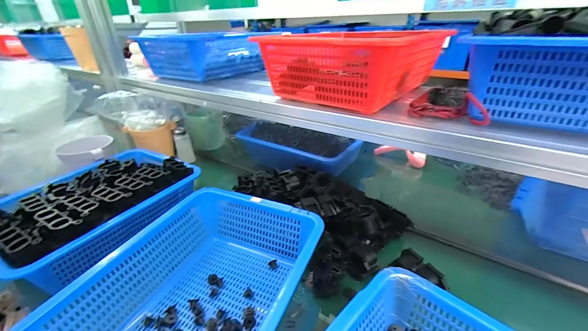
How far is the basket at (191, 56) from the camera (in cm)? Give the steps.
Edges: (145, 58), (260, 54)
Physical span ≈ 36.5 cm
Span in pixels = √((260 − 145)² + (58 − 54)²) = 115 px
Focal length ≈ 260 px
Distance from the camera = focal length × physical span ÷ span in pixels = 260 × 36.5 ÷ 115 = 82.5 cm
